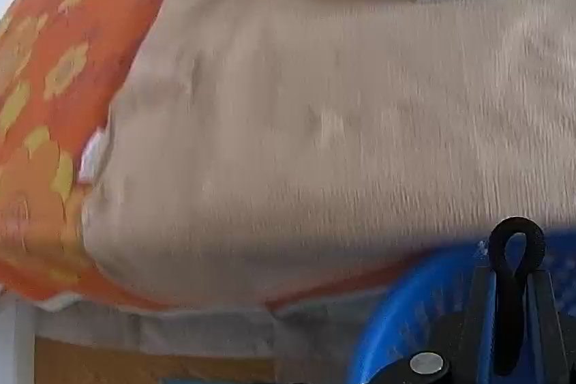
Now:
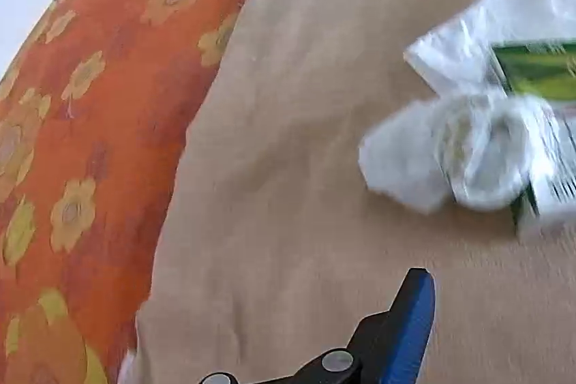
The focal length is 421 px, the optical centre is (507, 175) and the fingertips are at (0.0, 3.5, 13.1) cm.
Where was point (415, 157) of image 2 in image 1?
out of view
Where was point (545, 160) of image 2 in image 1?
out of view
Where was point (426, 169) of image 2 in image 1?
out of view
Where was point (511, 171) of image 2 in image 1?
out of view
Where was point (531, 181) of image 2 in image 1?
out of view
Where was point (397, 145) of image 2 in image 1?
out of view
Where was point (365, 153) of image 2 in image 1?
out of view
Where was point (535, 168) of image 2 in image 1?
out of view
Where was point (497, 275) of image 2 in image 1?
[398, 18]
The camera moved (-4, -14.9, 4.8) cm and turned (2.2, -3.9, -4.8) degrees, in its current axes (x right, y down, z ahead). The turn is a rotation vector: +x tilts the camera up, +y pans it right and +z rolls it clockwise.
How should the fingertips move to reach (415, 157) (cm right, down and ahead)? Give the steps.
Match in image 1: out of view, so can't triangulate
Depth ≈ 20.1 cm
Right of the camera = (x - centre x) × depth / focal length = (415 - 507) × 20.1 / 421 = -4.4 cm
Down from the camera = (y - centre y) × depth / focal length = (157 - 175) × 20.1 / 421 = -0.9 cm
From the fingertips = (right, down, depth) - fingertips = (-4.4, -0.9, 20.1) - (0.0, 3.5, 13.1) = (-4.4, -4.4, 7.0) cm
Is that point where the fingertips would close? no
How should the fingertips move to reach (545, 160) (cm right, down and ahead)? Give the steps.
Match in image 1: out of view, so can't triangulate
Depth ≈ 20.9 cm
Right of the camera = (x - centre x) × depth / focal length = (545 - 507) × 20.9 / 421 = 1.9 cm
Down from the camera = (y - centre y) × depth / focal length = (160 - 175) × 20.9 / 421 = -0.7 cm
From the fingertips = (right, down, depth) - fingertips = (1.9, -0.7, 20.9) - (0.0, 3.5, 13.1) = (1.9, -4.2, 7.8) cm
Is that point where the fingertips would close? no
